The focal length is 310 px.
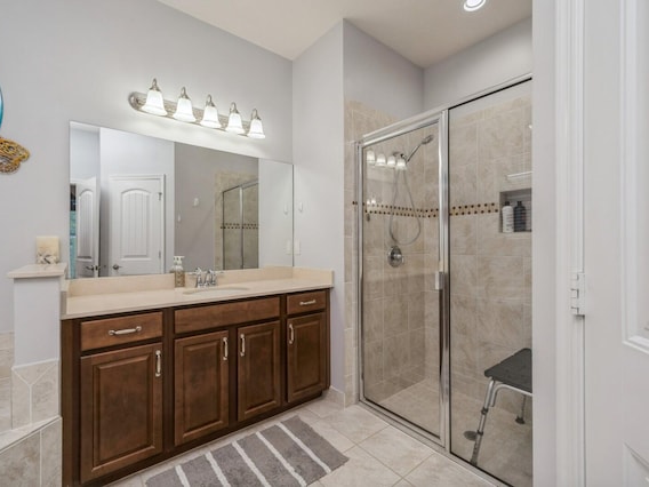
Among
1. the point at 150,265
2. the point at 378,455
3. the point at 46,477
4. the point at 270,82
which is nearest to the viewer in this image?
the point at 46,477

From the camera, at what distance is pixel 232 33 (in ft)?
7.94

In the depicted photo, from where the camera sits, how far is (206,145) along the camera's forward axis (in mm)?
2370

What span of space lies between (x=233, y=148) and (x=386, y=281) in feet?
5.27

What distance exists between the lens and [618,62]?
20.9 inches

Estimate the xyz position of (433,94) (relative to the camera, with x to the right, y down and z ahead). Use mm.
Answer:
(1034, -1405, 2853)

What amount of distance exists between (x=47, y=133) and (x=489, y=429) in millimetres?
2990

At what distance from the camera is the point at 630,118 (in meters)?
0.51

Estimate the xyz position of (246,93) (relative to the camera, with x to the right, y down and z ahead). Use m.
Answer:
(-0.62, -1.21, 2.51)

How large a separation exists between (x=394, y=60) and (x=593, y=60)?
241 cm

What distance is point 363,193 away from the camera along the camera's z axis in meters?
2.35

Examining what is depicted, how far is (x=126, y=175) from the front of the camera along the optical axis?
81.6 inches

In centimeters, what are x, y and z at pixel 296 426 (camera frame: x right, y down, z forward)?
(-18, 119, 201)

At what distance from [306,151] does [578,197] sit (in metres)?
2.21

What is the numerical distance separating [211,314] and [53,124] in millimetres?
1386

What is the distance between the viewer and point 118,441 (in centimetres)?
155

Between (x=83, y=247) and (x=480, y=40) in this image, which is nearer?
(x=83, y=247)

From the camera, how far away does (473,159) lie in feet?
6.56

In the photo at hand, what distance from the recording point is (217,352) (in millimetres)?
1840

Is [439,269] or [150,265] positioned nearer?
[439,269]

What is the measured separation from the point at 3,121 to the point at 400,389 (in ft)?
9.51

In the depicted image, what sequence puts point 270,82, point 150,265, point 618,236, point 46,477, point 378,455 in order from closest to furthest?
point 618,236 → point 46,477 → point 378,455 → point 150,265 → point 270,82

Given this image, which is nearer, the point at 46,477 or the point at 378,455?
the point at 46,477
